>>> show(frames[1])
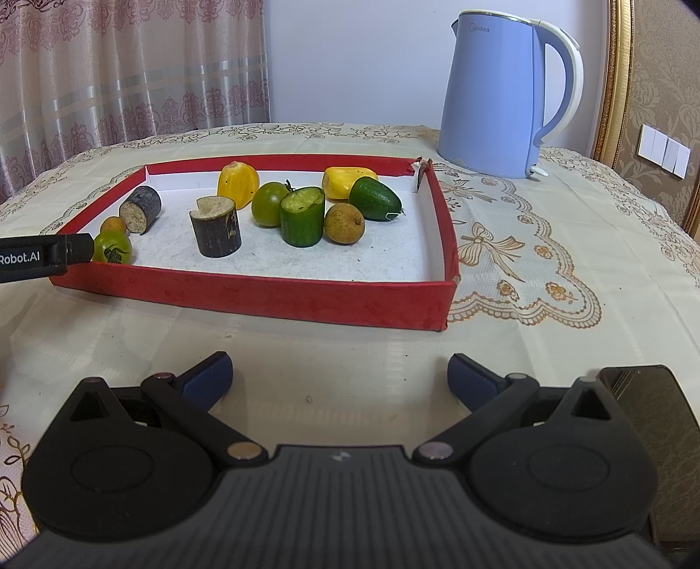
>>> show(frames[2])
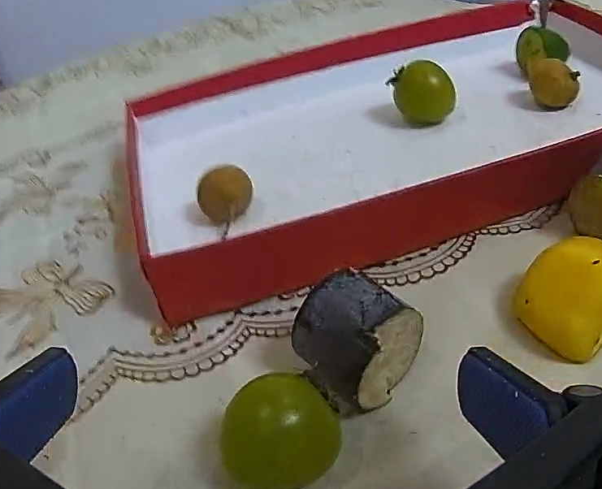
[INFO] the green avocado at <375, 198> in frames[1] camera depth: 24.4 centimetres
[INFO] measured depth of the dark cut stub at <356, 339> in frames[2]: 17.4 centimetres
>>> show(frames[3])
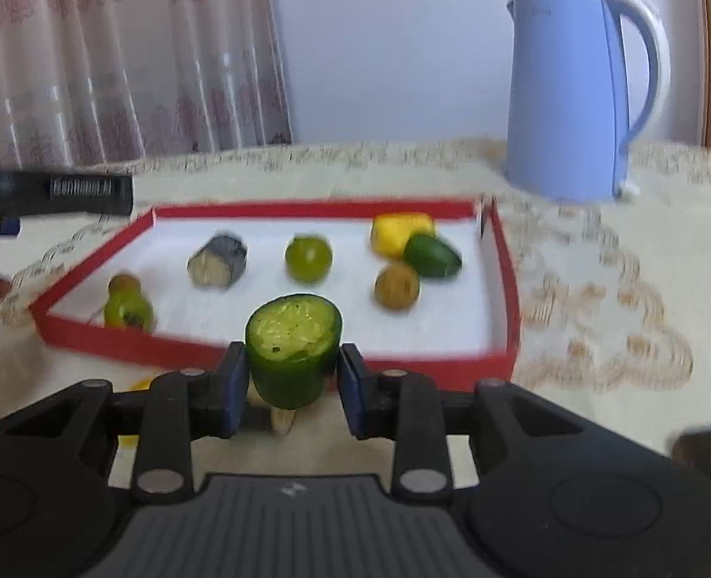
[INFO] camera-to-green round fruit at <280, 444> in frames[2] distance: 15.4 centimetres
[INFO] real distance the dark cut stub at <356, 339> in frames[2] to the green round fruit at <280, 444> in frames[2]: 3.9 centimetres
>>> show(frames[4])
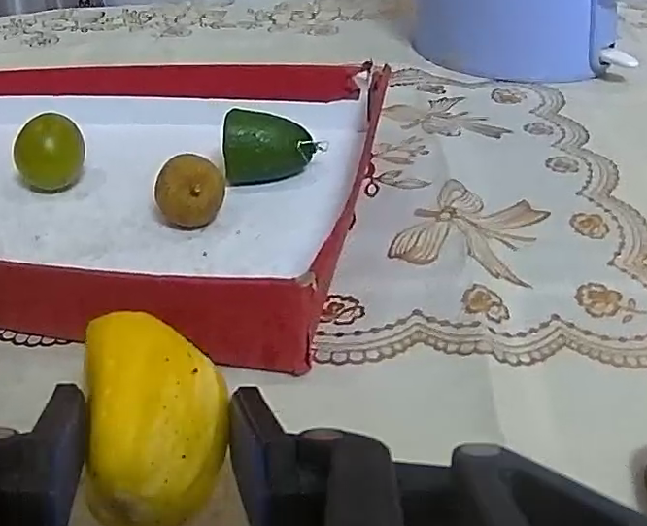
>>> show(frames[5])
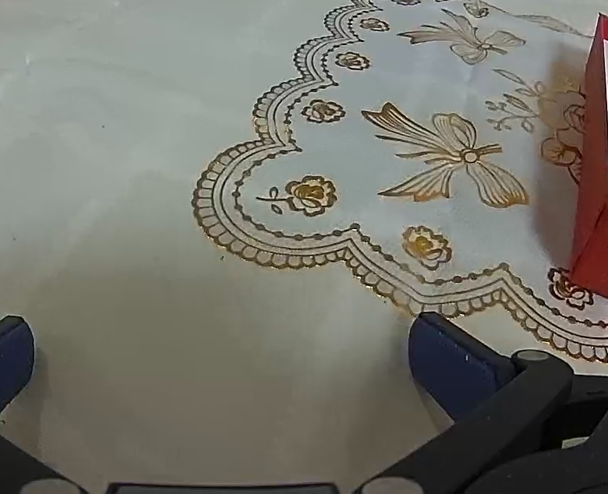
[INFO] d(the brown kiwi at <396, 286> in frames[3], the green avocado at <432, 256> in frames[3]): 3.9 centimetres
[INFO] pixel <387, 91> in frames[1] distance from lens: 101.4 centimetres
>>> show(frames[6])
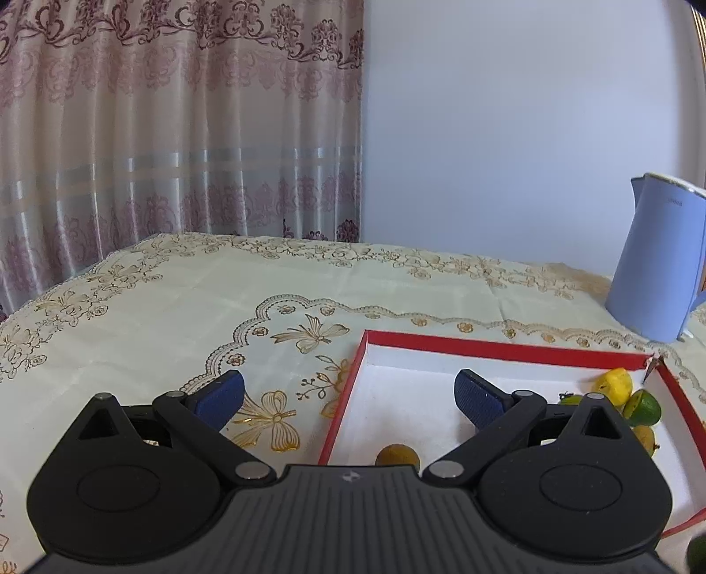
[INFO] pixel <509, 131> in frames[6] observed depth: 90.8 centimetres
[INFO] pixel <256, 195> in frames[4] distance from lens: 31.0 centimetres
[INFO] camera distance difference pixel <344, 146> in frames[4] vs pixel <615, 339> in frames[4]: 11.7 centimetres
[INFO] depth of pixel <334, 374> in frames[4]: 21.9 centimetres
